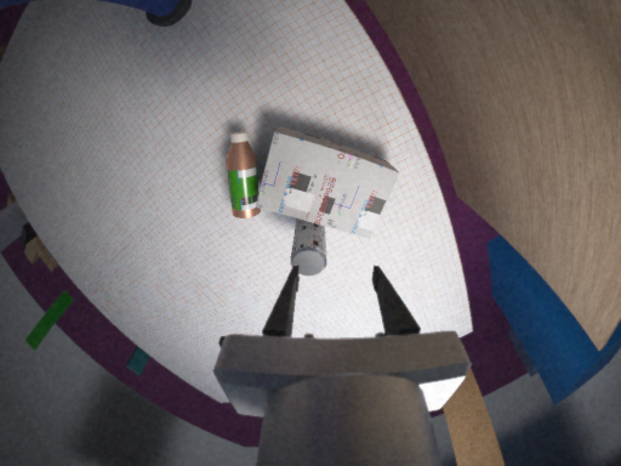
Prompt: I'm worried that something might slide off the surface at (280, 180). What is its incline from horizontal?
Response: approximately 0°

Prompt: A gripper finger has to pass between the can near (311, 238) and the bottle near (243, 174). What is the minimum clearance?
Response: approximately 0.066 meters

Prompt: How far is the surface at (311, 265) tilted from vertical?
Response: approximately 90°

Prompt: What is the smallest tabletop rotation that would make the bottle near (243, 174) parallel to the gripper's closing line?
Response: approximately 89°

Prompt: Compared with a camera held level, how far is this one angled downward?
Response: approximately 60°

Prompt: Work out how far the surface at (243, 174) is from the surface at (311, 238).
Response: approximately 0.147 meters

